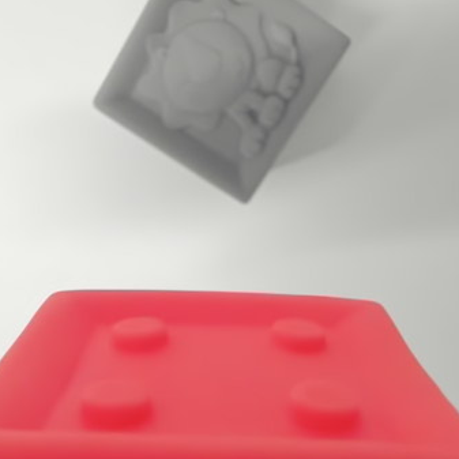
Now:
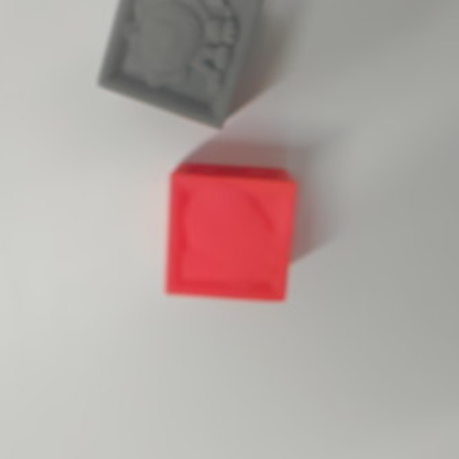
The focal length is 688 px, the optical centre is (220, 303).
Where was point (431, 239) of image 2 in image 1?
[458, 378]
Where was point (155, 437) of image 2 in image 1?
out of view
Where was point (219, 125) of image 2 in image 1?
[245, 199]
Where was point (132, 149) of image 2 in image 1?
[121, 184]
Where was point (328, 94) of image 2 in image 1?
[382, 179]
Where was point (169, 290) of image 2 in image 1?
hidden
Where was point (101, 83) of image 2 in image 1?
[100, 104]
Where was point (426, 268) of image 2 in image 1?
hidden
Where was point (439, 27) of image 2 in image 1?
out of view
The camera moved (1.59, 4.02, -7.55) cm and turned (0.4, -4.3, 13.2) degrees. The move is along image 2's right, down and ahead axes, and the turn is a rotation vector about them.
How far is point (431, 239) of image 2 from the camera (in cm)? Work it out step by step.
Same point in image 1: (458, 378)
Lens distortion: small
Corrected for the turn = (458, 378) rotated by (-0.4, 4.3, -13.2) degrees = (529, 321)
Shift in x = 529 - 431 = 98 px
Pixels from centre = 529 - 220 = 309 px
Depth = (focal length × move right - pixels from centre × move ahead) / shift = (688 × 1.59 - 309 × (-7.55)) / 98 = (1093.92 - (-2332.95)) / 98 = 3426.87 / 98 = 35.0 cm
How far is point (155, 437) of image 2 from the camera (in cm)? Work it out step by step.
Same point in image 1: out of view, so can't triangulate
Estimated depth ≈ 38.7 cm
